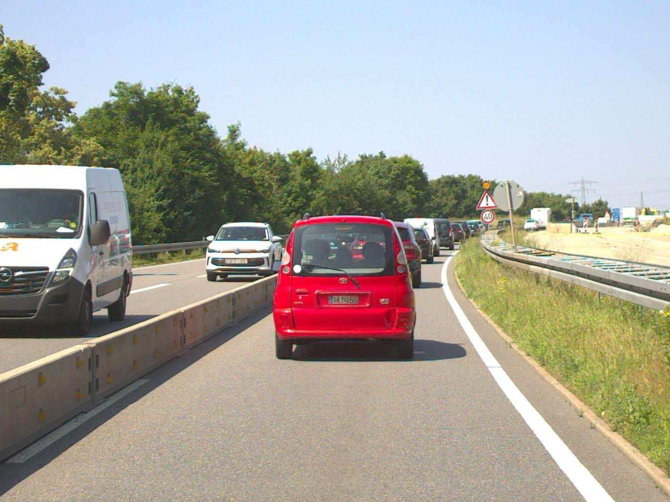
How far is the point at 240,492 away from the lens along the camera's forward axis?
977 centimetres

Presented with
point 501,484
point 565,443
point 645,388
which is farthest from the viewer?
point 645,388

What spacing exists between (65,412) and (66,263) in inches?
468

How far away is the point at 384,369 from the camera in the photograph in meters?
18.3

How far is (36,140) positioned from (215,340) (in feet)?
148

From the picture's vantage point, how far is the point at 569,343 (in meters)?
18.5

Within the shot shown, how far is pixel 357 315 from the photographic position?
18656 millimetres

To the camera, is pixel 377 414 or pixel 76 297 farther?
pixel 76 297

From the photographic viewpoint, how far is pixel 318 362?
62.3 ft

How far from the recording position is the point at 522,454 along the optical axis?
37.5 ft

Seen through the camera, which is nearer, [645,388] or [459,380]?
[645,388]

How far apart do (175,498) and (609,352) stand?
6.91 meters

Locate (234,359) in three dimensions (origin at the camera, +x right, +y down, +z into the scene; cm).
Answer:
(-114, 123, 1919)

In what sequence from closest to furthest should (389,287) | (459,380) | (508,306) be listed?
(459,380)
(389,287)
(508,306)

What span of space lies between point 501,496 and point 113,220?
16.2 meters

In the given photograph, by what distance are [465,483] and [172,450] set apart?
2.37 metres

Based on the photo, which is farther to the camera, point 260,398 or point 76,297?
point 76,297

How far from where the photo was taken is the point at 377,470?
35.1ft

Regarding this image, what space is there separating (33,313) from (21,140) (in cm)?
4214

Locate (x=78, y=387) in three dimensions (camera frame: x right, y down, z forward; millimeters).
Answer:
(-1976, 1046, 12970)

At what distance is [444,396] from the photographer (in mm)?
15264

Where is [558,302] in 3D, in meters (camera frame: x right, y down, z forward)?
(3.46, 0.79, 25.90)

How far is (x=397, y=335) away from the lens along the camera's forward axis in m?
18.6
